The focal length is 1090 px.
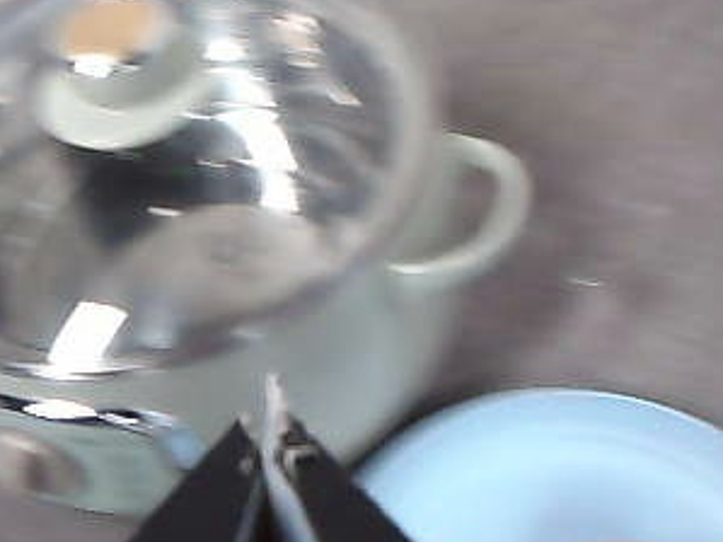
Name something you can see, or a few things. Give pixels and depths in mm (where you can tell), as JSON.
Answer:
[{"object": "lid", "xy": [141, 153]}, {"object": "steamer", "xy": [180, 240], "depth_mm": 552}, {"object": "plate", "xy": [516, 492], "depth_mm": 466}]

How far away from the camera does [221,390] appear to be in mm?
389

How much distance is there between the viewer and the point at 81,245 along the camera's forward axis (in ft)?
1.736

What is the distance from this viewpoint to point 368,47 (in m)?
0.462

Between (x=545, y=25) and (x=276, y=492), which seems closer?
(x=276, y=492)

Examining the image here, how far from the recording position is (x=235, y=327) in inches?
14.99

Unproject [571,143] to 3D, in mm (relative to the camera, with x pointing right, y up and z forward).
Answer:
(110, 67, 583)

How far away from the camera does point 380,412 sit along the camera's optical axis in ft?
1.505

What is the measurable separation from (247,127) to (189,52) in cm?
12.3

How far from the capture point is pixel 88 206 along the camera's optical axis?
1.737 ft

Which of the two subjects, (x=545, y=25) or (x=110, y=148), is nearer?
(x=110, y=148)

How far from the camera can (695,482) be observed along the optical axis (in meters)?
0.455

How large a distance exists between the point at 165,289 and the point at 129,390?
165 mm

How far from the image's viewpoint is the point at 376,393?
448 mm

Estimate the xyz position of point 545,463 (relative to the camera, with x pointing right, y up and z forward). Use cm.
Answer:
(7.6, -8.0, 46.8)

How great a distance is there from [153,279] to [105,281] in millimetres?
24

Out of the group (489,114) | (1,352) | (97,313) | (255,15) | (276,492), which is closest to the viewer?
(276,492)

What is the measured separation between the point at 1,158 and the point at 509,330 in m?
0.251
